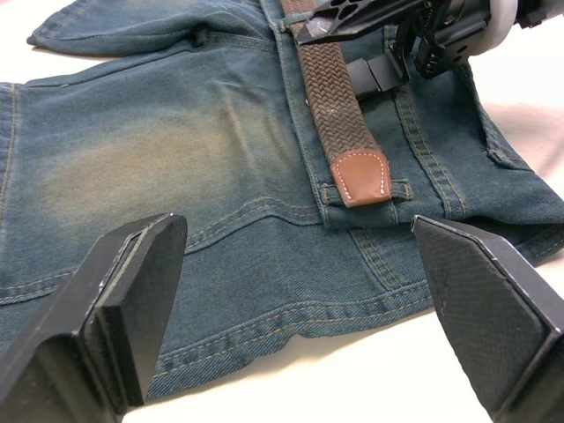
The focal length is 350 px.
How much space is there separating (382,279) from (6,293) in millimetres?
223

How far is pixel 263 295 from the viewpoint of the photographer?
0.18m

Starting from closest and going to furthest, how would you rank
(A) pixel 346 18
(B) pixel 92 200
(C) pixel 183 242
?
(C) pixel 183 242 < (A) pixel 346 18 < (B) pixel 92 200

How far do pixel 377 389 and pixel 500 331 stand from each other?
0.396 ft

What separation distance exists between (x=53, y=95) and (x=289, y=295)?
0.27 metres

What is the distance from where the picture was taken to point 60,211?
23.4cm

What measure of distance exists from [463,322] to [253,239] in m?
0.14

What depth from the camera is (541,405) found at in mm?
62

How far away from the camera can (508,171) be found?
204 millimetres

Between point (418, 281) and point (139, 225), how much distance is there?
158mm

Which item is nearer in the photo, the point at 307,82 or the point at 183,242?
the point at 183,242

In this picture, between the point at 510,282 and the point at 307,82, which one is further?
the point at 307,82

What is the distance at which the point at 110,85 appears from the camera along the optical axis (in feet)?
0.96

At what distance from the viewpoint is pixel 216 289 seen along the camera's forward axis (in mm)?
192

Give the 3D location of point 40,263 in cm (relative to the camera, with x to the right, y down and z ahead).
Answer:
(-15.2, 3.3, 21.5)

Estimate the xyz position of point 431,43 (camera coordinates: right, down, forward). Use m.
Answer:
(0.080, -0.089, 0.184)

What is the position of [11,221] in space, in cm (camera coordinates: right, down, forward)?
(-18.5, 0.7, 23.3)

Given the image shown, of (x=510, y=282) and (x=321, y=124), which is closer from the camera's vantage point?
(x=510, y=282)

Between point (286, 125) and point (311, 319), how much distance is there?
0.14 metres

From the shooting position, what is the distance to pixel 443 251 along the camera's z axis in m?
0.09

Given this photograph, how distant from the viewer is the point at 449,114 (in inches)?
9.27

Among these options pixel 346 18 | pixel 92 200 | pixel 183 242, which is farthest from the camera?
pixel 92 200

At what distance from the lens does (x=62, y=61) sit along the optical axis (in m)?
0.32
